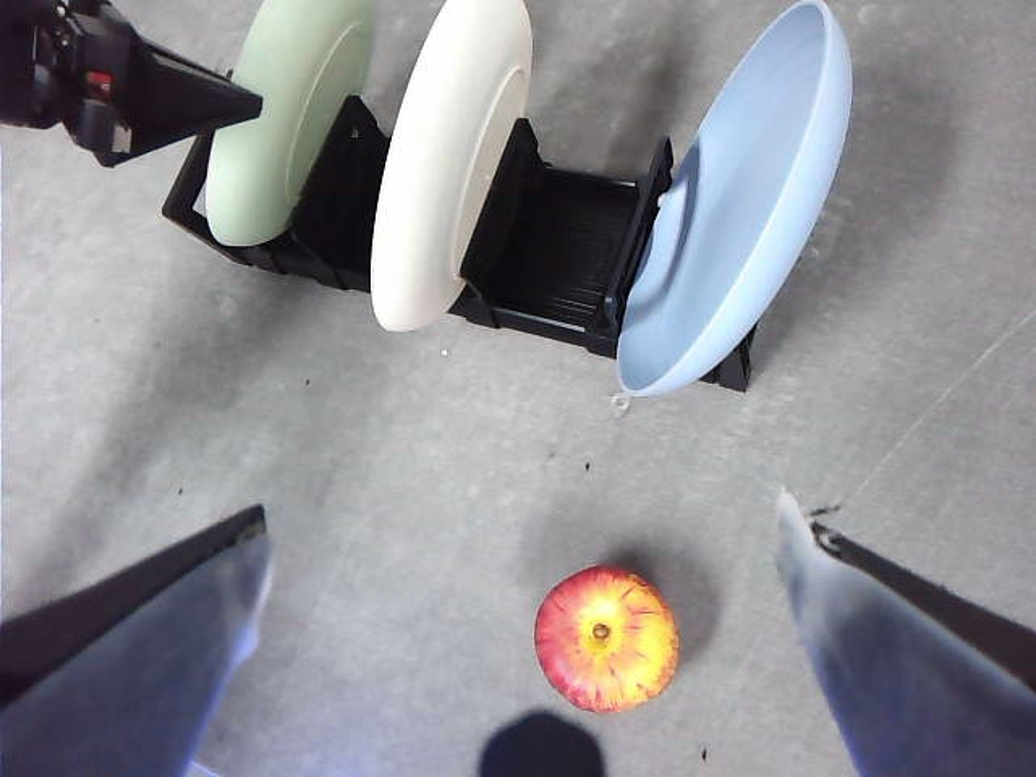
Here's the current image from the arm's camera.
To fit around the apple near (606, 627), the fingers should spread 6.9 centimetres.
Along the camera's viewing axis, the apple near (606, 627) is 35.8 centimetres out.
